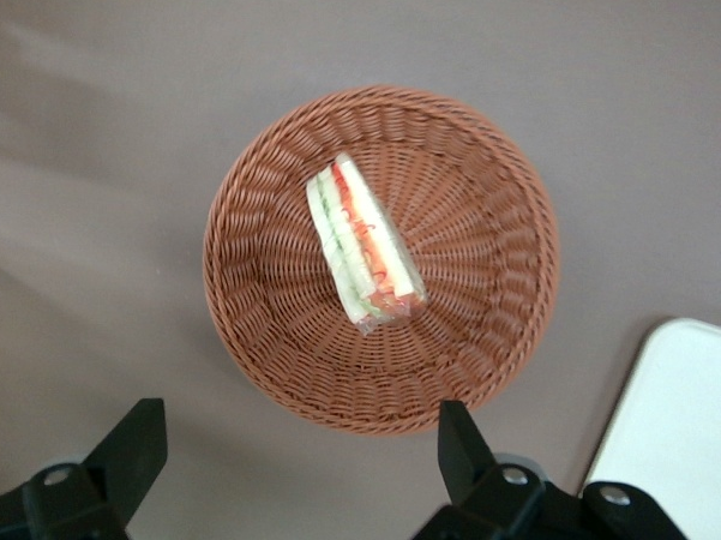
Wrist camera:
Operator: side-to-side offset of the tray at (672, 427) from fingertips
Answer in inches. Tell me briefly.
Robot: 13.1 in right, approximately.
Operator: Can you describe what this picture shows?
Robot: A wrapped sandwich sits in a woven brown basket on a grey surface, with black gripper fingers at the bottom and part of a white object at the lower right.
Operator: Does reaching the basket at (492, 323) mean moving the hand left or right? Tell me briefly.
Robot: That's right.
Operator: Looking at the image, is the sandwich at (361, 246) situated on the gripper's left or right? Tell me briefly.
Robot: Looks like right.
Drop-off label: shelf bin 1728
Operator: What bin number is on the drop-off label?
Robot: Shelf bin 1728
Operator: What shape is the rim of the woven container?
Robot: The rim is round.
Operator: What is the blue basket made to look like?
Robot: The basket is brown, with a woven look.
